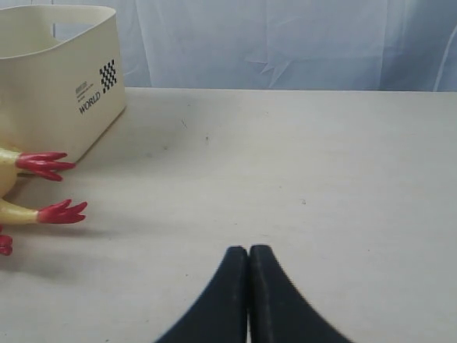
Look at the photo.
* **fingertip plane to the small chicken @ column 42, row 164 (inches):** 8.8
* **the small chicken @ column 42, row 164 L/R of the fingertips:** left
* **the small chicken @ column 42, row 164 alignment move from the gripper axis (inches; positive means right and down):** -7.1, 1.6
